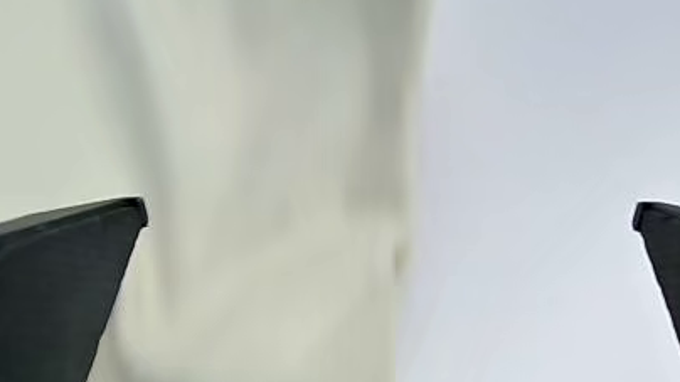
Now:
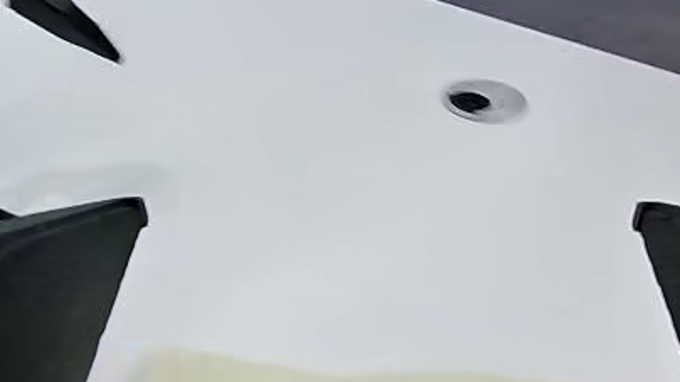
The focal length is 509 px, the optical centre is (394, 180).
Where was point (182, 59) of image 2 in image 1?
out of view
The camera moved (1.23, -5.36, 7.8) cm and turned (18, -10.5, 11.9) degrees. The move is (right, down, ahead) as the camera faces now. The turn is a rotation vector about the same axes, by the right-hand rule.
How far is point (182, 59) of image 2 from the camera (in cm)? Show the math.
In image 1: out of view, so can't triangulate
Depth ≈ 39.2 cm
